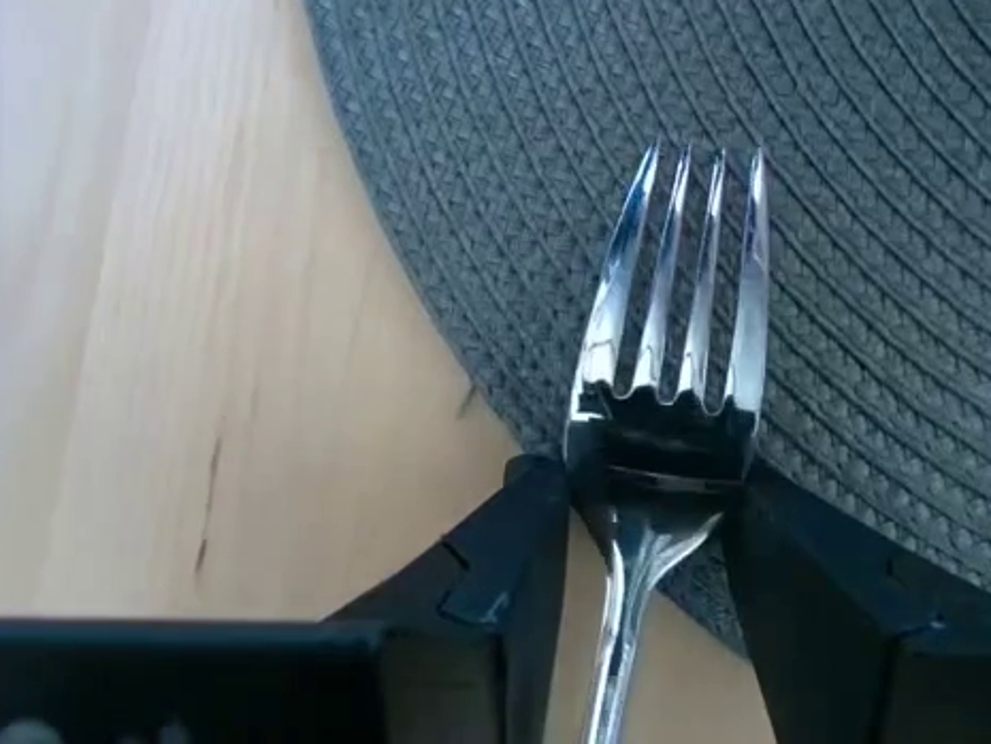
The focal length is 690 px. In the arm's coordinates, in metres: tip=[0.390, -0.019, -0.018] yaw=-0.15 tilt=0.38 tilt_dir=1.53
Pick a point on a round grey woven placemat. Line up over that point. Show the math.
Round grey woven placemat: at (981, 254)
Going straight down, the gripper lands at: (623, 487)
Offset right in the picture ≈ 0.050 m
Offset up in the picture ≈ 0.035 m
Picture right, in the arm's axes = (cos(yaw), sin(yaw)) = (cos(-0.15), sin(-0.15)) = (0.989, -0.149)
Picture up, in the arm's axes = (-sin(yaw), cos(yaw)) = (0.149, 0.989)
Move = offset right * picture right + offset up * picture up = 0.050 * (0.989, -0.149) + 0.035 * (0.149, 0.989) = (0.055, 0.027) m
New position = tip + move = (0.390, -0.019) + (0.055, 0.027) = (0.445, 0.008) m
Length of the move = sqrt(0.055^2 + 0.027^2) = 0.061 m
Already lined up (within 0.02 m)? 0.061 >= 0.02, so no
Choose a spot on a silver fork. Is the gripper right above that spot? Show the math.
Silver fork: at (655, 450)
Going straight down, the gripper lands at: (623, 487)
Offset right in the picture ≈ 0.004 m
Offset up in the picture ≈ 0.008 m
Picture right, in the arm's axes = (cos(yaw), sin(yaw)) = (cos(-0.15), sin(-0.15)) = (0.989, -0.149)
Picture up, in the arm's axes = (-sin(yaw), cos(yaw)) = (0.149, 0.989)
Move = offset right * picture right + offset up * picture up = 0.004 * (0.989, -0.149) + 0.008 * (0.149, 0.989) = (0.005, 0.007) m
New position = tip + move = (0.390, -0.019) + (0.005, 0.007) = (0.395, -0.012) m
Length of the move = sqrt(0.005^2 + 0.007^2) = 0.009 m
Lined up (within 0.02 m)? 0.009 < 0.02, so yes
